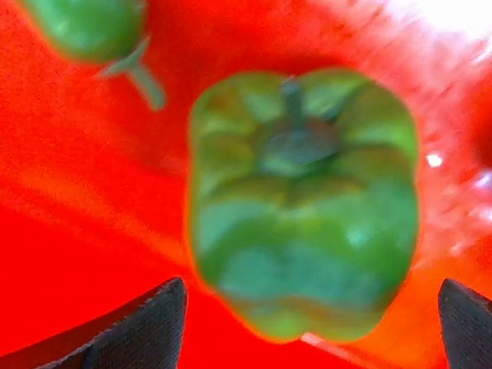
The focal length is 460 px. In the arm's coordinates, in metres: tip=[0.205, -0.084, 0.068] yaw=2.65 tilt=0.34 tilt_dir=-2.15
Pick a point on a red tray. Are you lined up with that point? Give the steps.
Red tray: pixel (36, 232)
Where the gripper would land: (308, 304)
Gap right in the picture ≈ -0.110 m
Gap up in the picture ≈ 0.004 m
Picture right, in the arm's axes = (cos(yaw), sin(yaw)) = (cos(2.65), sin(2.65)) = (-0.882, 0.472)
Picture up, in the arm's axes = (-sin(yaw), cos(yaw)) = (-0.472, -0.882)
Move = gap right × picture right + gap up × picture up = -0.110 × (-0.882, 0.472) + 0.004 × (-0.472, -0.882) = (0.095, -0.055) m
New position = tip + move = (0.205, -0.084) + (0.095, -0.055) = (0.300, -0.139) m
Distance to move = √(0.095² + (-0.055)²) = 0.110 m
Lined up (within 0.02 m)? 0.110 ≥ 0.02, so no
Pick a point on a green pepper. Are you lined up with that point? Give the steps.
Green pepper: pixel (301, 197)
Where the gripper would land: (308, 304)
Gap right in the picture ≈ -0.001 m
Gap up in the picture ≈ 0.040 m
Picture right, in the arm's axes = (cos(yaw), sin(yaw)) = (cos(2.65), sin(2.65)) = (-0.882, 0.472)
Picture up, in the arm's axes = (-sin(yaw), cos(yaw)) = (-0.472, -0.882)
Move = gap right × picture right + gap up × picture up = -0.001 × (-0.882, 0.472) + 0.040 × (-0.472, -0.882) = (-0.018, -0.036) m
New position = tip + move = (0.205, -0.084) + (-0.018, -0.036) = (0.187, -0.120) m
Distance to move = √((-0.018)² + (-0.036)²) = 0.040 m
Lined up (within 0.02 m)? 0.040 ≥ 0.02, so no
